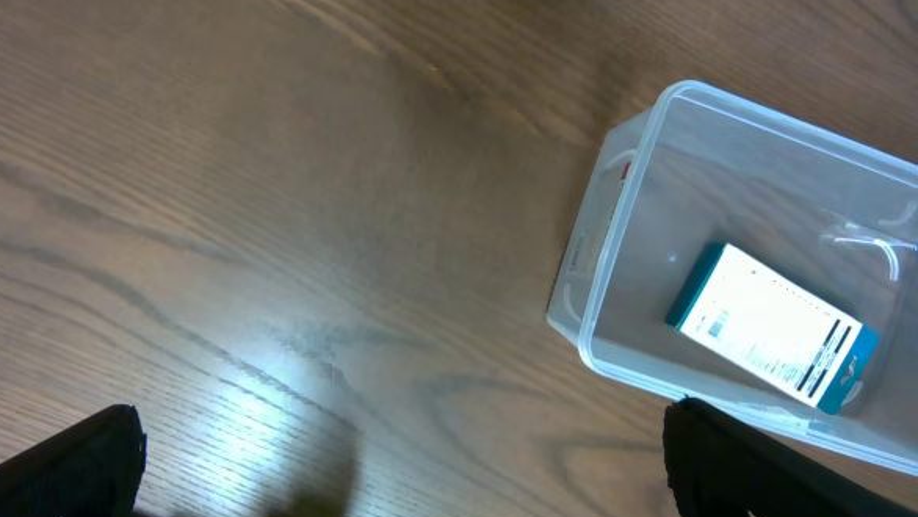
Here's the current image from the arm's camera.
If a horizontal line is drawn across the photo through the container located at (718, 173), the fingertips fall below it.
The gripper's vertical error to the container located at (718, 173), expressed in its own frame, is 5.4 centimetres down.
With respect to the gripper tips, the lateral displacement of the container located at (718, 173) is 24.0 centimetres right.
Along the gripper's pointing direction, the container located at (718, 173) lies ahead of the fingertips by 32.2 centimetres.
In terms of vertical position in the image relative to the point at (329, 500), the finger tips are further up.
